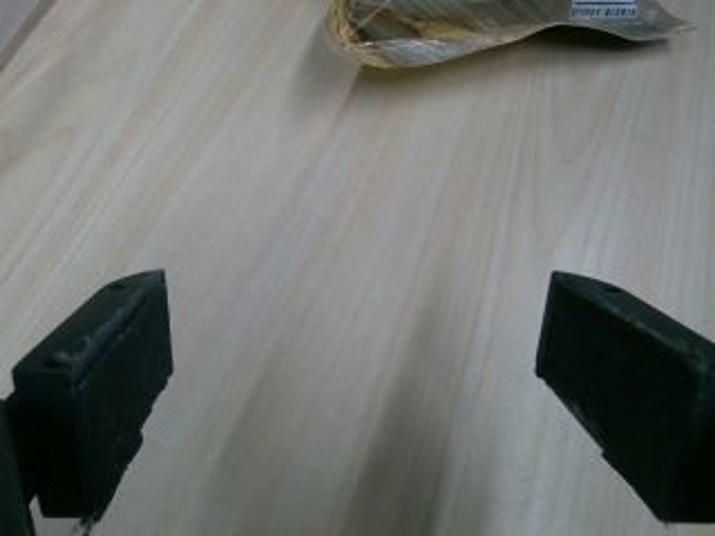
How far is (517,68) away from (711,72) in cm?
7.7

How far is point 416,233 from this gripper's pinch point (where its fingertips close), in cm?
5.2

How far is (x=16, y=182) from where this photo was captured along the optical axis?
153mm

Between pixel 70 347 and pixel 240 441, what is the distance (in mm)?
71

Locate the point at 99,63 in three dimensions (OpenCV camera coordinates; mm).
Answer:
(-100, -80, 179)

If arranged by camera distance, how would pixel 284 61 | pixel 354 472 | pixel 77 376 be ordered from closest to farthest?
pixel 77 376 → pixel 354 472 → pixel 284 61

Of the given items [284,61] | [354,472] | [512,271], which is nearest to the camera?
[354,472]

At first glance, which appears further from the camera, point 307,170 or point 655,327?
point 307,170

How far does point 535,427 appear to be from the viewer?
0.134 meters

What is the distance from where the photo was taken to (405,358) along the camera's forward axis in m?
0.140

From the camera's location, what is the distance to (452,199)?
0.542 ft

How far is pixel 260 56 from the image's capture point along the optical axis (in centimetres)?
18.7

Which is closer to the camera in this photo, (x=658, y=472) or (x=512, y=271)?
(x=658, y=472)

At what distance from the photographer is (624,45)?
207mm

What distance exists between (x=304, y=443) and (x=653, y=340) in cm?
8.5

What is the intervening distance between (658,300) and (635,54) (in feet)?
0.361

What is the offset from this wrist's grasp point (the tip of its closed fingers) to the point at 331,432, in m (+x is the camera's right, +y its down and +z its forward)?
(-0.006, 0.036, 0.015)

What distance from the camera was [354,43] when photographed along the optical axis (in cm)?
16.8

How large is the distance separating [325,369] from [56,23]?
17.9cm

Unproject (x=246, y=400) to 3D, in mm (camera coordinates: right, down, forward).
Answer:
(-30, 36, 130)

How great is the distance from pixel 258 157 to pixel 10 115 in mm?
93

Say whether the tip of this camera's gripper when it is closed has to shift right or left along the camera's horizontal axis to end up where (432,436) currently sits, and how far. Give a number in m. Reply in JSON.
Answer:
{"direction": "right", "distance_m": 0.021}

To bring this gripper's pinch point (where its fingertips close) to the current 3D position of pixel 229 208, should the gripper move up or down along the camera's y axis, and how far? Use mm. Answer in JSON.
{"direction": "up", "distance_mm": 27}

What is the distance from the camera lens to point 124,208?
0.499ft

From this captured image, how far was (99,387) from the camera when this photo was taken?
65 millimetres

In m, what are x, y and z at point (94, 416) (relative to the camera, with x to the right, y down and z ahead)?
(-0.036, 0.021, 0.064)

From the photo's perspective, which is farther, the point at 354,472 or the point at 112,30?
the point at 112,30
